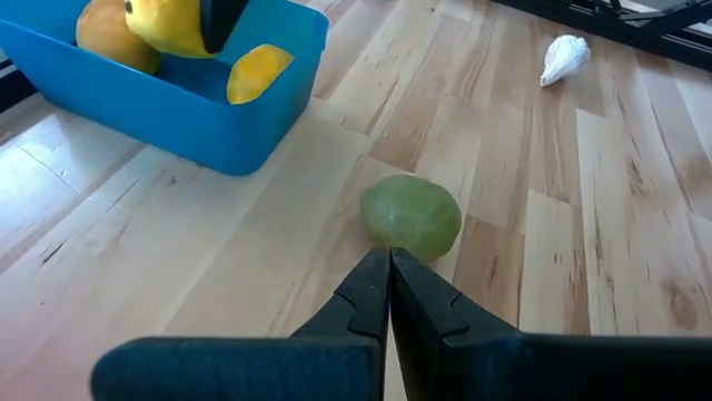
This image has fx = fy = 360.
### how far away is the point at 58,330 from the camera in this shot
0.171 meters.

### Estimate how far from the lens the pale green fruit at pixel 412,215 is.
0.198 meters.

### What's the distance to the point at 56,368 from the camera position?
0.162 meters.

